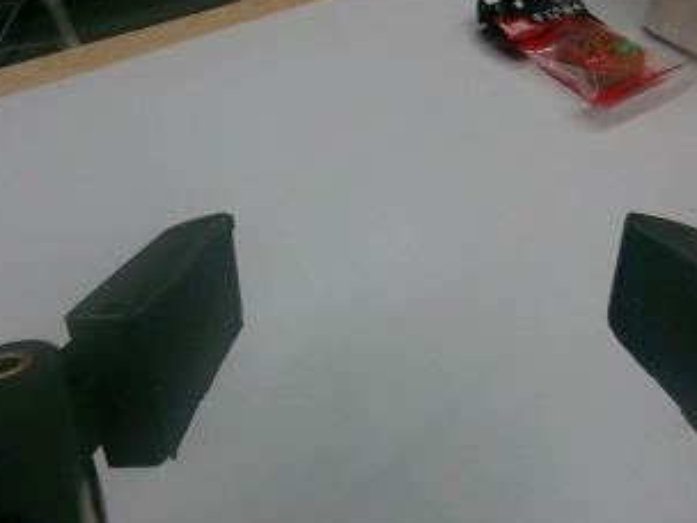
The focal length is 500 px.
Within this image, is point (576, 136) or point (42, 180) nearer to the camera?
point (42, 180)

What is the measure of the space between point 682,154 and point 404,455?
27.4 centimetres

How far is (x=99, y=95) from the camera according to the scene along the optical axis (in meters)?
0.354

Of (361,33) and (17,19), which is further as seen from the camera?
(17,19)

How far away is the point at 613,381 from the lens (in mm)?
213

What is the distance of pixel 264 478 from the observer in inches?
7.61

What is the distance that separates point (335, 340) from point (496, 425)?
8.0 centimetres

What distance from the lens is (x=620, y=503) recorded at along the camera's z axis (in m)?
0.182

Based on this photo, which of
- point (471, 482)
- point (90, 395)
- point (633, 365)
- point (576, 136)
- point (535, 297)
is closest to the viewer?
point (90, 395)

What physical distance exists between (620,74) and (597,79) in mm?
21

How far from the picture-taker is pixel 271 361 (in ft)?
0.737

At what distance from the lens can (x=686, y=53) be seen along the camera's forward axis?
1.271 ft

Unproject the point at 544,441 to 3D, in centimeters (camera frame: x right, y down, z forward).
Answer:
(8.1, 7.4, 19.8)

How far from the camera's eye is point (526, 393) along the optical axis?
0.211 metres

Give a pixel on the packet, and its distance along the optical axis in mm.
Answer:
[576, 44], 360 mm

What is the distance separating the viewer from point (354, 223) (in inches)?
10.87

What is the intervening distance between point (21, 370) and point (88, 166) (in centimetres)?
27.4

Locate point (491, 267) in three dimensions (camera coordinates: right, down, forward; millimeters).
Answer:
(75, 3, 255)
